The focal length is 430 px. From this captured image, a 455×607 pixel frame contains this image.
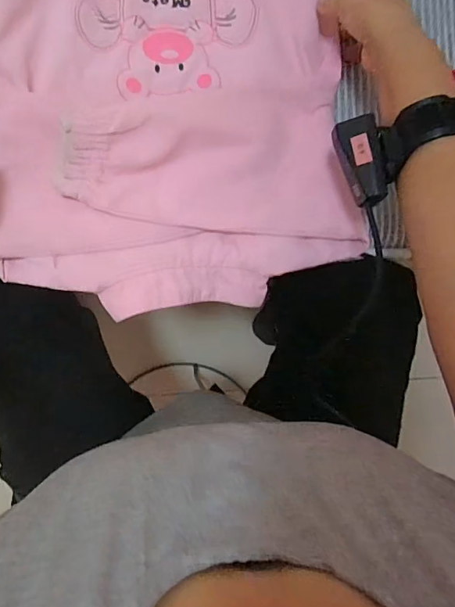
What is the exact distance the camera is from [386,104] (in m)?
0.360

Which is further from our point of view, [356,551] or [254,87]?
[254,87]

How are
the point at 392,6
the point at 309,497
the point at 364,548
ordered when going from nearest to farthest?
the point at 364,548, the point at 309,497, the point at 392,6

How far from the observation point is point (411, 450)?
19.94 inches

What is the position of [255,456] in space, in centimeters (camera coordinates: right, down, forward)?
(1.6, 10.0, 30.3)

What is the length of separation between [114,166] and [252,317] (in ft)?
1.810

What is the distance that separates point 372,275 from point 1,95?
434 mm

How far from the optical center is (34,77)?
378mm

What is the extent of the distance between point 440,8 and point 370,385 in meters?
0.423

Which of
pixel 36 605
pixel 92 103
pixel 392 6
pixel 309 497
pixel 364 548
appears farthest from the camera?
pixel 92 103

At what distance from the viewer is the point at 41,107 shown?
37.9cm

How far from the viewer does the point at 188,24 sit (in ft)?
1.356

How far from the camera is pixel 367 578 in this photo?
0.227 meters

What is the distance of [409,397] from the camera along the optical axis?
19.87 inches

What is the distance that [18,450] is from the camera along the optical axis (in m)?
0.453

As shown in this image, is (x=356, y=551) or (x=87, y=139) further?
(x=87, y=139)

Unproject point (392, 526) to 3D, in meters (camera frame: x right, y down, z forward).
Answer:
(0.080, 0.110, 0.243)

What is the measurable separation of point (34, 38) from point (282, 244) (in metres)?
0.312

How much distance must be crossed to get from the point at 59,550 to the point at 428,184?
32.9 centimetres

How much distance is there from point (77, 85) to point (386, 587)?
43.6 centimetres

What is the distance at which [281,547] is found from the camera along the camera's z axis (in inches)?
9.75

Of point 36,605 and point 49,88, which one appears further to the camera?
point 49,88

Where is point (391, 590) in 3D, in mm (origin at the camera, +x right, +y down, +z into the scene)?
(71, 128, 219)
